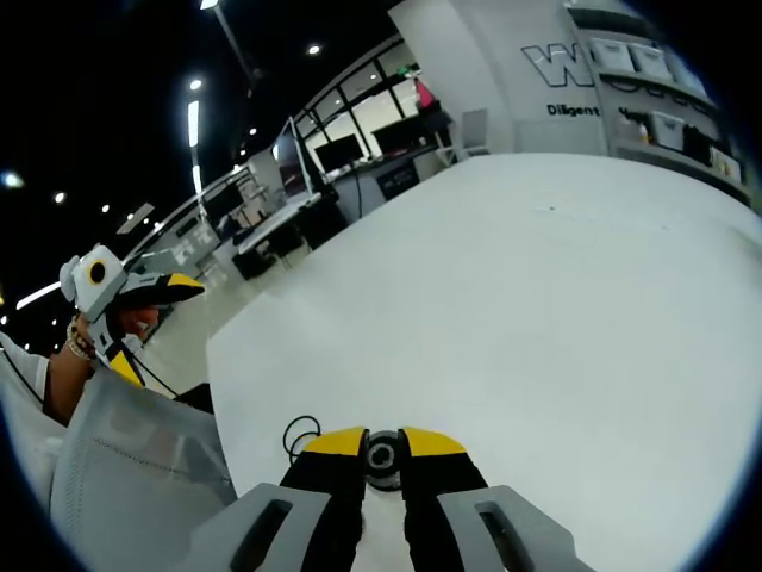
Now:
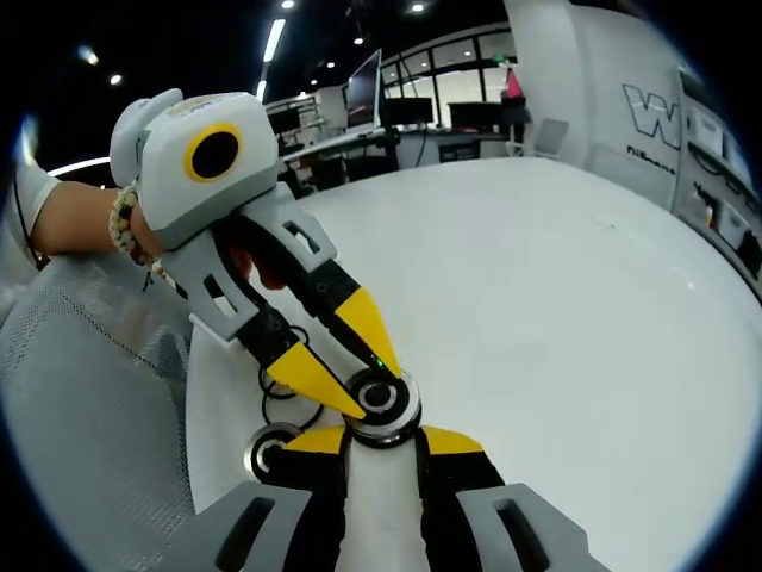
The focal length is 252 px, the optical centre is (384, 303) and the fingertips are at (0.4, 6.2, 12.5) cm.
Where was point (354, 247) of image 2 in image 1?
[332, 315]
